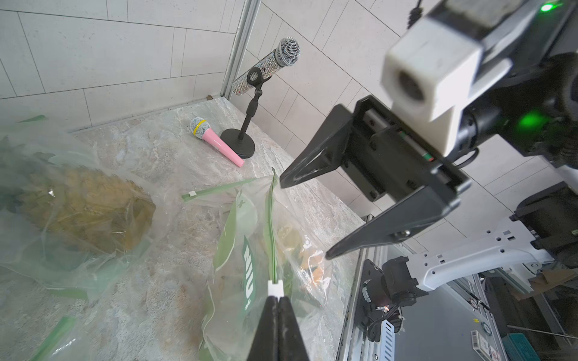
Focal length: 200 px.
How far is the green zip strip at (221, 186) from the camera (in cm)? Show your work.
True size ≈ 20.0 cm
Opposite edges: (182, 198), (254, 178)
Apparent size = √((254 − 182)² + (198 − 178)²) = 75 px
Depth = focal length × true size ÷ apparent size = 200 × 20.0 ÷ 75 = 53.3 cm
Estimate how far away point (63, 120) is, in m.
0.413
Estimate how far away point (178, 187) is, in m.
0.456
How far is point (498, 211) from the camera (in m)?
0.590
